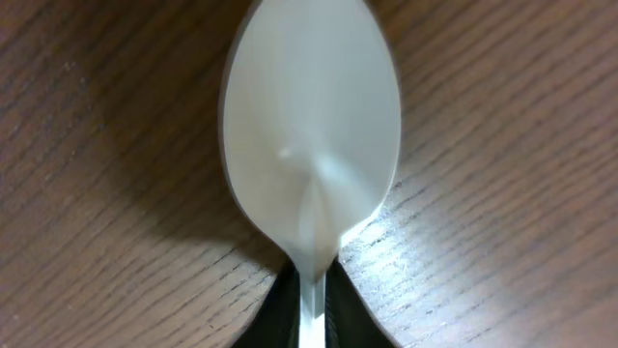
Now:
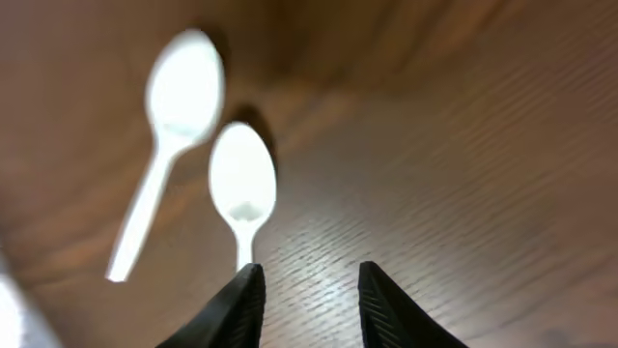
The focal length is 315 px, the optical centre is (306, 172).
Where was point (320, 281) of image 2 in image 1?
out of view
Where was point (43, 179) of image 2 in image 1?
out of view
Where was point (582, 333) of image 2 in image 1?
out of view
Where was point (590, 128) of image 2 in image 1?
[439, 140]
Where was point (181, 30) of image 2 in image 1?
out of view
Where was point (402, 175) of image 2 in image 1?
[90, 255]
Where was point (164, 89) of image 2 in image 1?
out of view
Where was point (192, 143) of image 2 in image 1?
out of view
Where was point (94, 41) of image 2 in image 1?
out of view
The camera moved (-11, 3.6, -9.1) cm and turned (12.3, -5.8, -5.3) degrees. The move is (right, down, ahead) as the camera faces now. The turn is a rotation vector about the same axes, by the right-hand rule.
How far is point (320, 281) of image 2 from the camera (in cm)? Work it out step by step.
Same point in image 1: out of view, so can't triangulate
Depth by eye ≈ 19.7 cm
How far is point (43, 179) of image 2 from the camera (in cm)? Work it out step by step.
Same point in image 1: out of view, so can't triangulate
Depth by eye ≈ 19.7 cm
